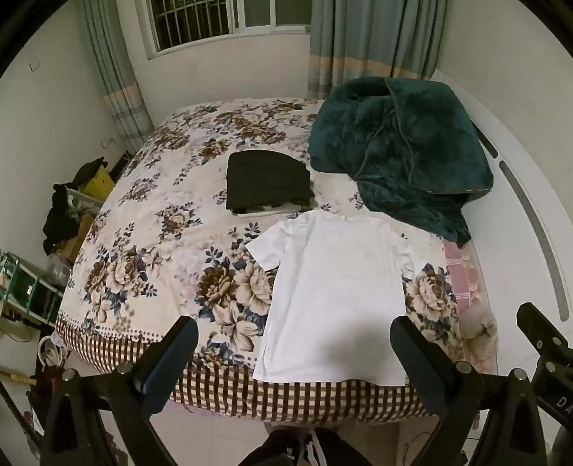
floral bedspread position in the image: (138, 256)
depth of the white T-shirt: 71 cm
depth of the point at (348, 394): 52 cm
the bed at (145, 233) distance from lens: 87 cm
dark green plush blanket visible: true
